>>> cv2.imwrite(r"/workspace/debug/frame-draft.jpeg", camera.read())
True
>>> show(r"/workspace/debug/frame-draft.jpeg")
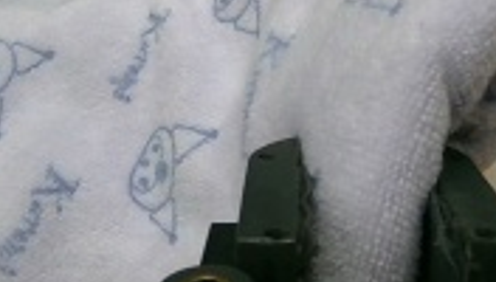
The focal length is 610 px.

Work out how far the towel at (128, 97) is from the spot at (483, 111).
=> 8.2 cm.
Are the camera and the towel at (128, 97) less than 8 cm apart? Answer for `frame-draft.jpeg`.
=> No.
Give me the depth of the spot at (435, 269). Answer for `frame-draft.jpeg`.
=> 7.9 cm.
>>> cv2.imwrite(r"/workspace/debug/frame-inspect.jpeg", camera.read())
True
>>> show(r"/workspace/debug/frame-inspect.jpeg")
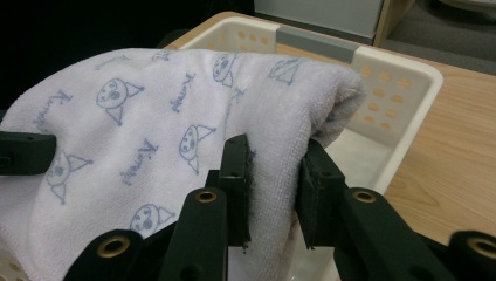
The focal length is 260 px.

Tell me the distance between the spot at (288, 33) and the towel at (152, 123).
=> 15.8 cm.
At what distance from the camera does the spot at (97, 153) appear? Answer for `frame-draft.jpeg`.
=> 14.2 cm.
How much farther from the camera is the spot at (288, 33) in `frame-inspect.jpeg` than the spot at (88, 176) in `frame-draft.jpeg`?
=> 9.8 cm.
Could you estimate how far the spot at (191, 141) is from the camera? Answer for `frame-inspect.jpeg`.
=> 13.4 cm.
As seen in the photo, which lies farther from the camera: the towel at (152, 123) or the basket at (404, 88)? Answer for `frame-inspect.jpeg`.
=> The basket.
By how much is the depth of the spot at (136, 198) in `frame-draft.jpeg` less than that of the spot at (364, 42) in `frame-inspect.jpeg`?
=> 112.7 cm.
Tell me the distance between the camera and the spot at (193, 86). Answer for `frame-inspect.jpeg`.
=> 15.5 cm.
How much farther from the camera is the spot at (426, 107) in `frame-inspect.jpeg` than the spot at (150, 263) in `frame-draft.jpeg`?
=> 4.0 cm.
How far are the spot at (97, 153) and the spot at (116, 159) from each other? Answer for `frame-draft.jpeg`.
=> 0.6 cm.
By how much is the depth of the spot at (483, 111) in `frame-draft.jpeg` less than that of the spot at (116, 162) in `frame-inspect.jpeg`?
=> 2.8 cm.
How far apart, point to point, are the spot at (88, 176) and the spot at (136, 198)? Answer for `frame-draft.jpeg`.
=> 1.6 cm.
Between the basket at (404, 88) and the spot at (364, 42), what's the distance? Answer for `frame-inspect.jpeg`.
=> 124.0 cm.
